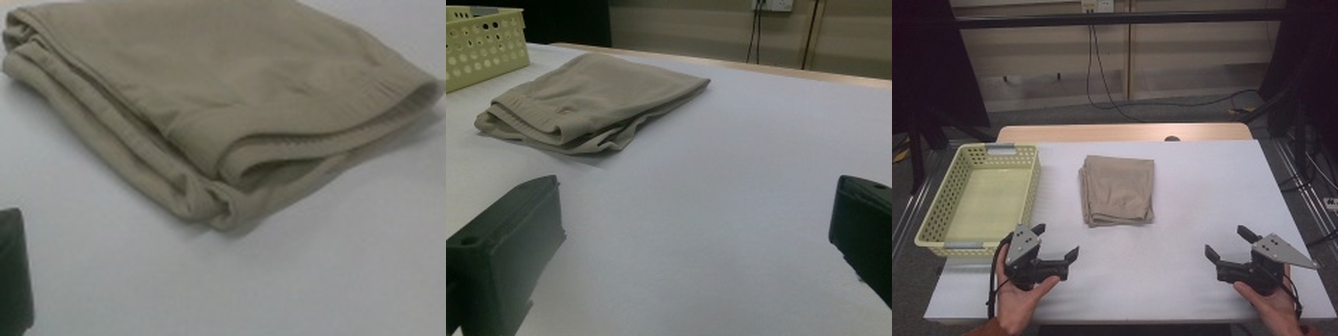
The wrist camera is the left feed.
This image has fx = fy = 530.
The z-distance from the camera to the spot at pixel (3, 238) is 3.2 in.
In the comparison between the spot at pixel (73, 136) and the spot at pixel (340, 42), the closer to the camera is the spot at pixel (73, 136).
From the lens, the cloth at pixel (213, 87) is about 10.3 in away.
